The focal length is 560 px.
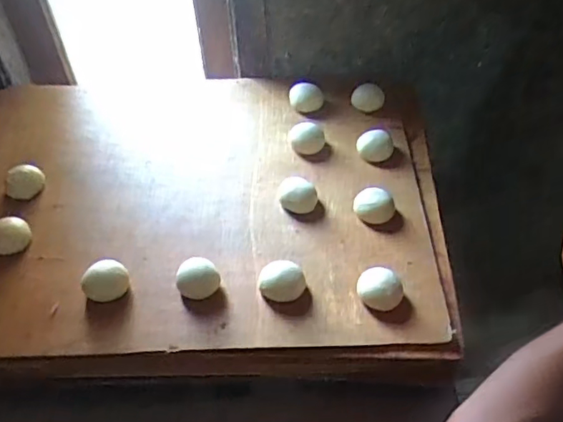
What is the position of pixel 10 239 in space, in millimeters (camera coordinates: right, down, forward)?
(-298, 32, 614)

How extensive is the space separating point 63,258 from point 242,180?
22.1 cm

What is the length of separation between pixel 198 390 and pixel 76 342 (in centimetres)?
13.2

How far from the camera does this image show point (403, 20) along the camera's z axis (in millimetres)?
863

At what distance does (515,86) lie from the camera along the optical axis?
0.895 metres

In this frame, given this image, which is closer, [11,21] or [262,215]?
[262,215]

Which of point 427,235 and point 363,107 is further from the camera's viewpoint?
point 363,107

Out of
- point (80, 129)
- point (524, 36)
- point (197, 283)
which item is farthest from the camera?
point (524, 36)

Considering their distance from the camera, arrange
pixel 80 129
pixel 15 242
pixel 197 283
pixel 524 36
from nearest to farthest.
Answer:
1. pixel 197 283
2. pixel 15 242
3. pixel 80 129
4. pixel 524 36

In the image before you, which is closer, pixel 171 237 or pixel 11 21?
pixel 171 237

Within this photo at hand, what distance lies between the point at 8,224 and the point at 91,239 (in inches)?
3.66

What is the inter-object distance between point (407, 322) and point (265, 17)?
0.486 meters

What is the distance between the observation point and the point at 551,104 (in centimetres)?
93.5

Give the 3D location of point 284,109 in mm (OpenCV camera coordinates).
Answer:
(4, -143, 781)

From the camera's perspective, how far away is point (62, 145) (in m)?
0.728

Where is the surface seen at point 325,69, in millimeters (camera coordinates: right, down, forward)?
(72, -233, 916)

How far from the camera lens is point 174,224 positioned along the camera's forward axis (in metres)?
0.637

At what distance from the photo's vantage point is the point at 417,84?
864mm

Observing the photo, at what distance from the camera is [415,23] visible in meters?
0.885

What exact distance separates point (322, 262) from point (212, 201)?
0.156 meters

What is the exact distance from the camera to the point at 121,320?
54.6cm

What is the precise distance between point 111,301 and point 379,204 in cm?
30.2

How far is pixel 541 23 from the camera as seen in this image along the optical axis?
83.8 cm
